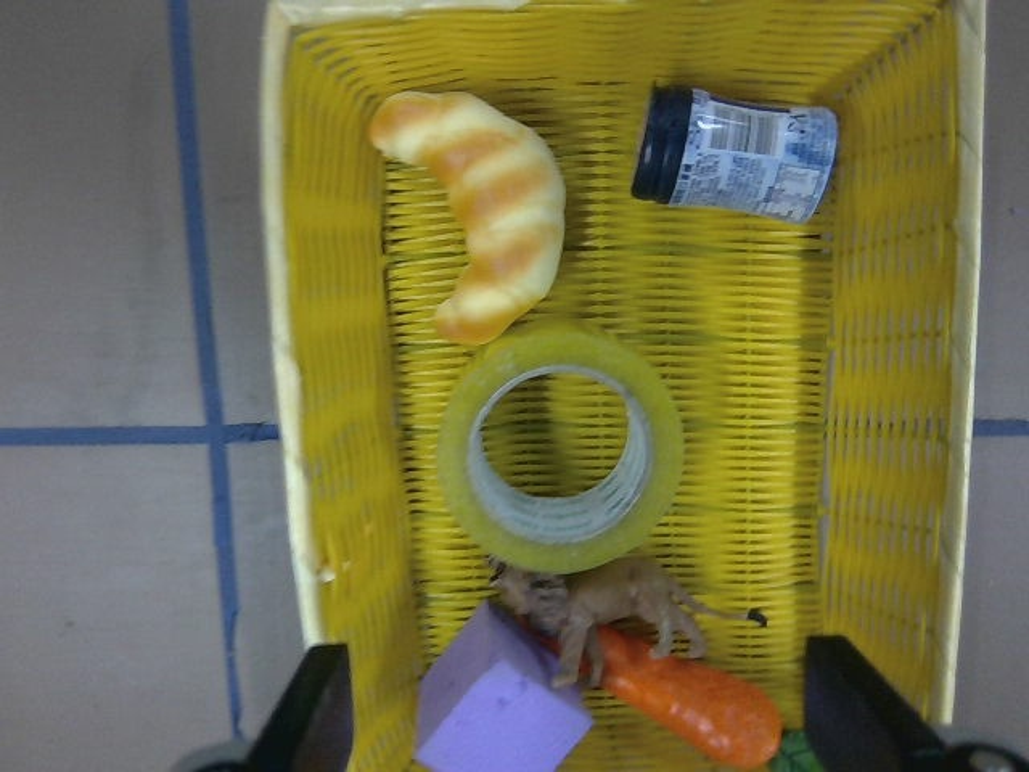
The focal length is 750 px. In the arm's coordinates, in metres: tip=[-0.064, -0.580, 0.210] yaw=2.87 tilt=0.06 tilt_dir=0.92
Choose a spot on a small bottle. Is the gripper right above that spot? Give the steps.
Small bottle: pixel (713, 151)
Spot straight below the gripper: (555, 431)
Error right in the picture: about 0.064 m
Error up in the picture: about 0.127 m
Picture right, in the arm's axes = (cos(yaw), sin(yaw)) = (cos(2.87), sin(2.87)) = (-0.963, 0.268)
Picture up, in the arm's axes = (-sin(yaw), cos(yaw)) = (-0.268, -0.963)
Move = error right * picture right + error up * picture up = 0.064 * (-0.963, 0.268) + 0.127 * (-0.268, -0.963) = (-0.096, -0.105) m
Goal = tip + move = (-0.064, -0.580) + (-0.096, -0.105) = (-0.160, -0.685) m
Length of the move = sqrt((-0.096)^2 + (-0.105)^2) = 0.142 m
Lined up (within 0.02 m)? 0.142 >= 0.02, so no
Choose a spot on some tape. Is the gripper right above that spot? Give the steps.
Tape: pixel (558, 534)
Spot straight below the gripper: (555, 431)
Error right in the picture: about 0.000 m
Error up in the picture: about -0.038 m
Picture right, in the arm's axes = (cos(yaw), sin(yaw)) = (cos(2.87), sin(2.87)) = (-0.963, 0.268)
Picture up, in the arm's axes = (-sin(yaw), cos(yaw)) = (-0.268, -0.963)
Move = error right * picture right + error up * picture up = 0.000 * (-0.963, 0.268) + (-0.038) * (-0.268, -0.963) = (0.010, 0.037) m
Goal = tip + move = (-0.064, -0.580) + (0.010, 0.037) = (-0.054, -0.543) m
Length of the move = sqrt(0.010^2 + 0.037^2) = 0.038 m
Lined up (within 0.02 m)? 0.038 >= 0.02, so no
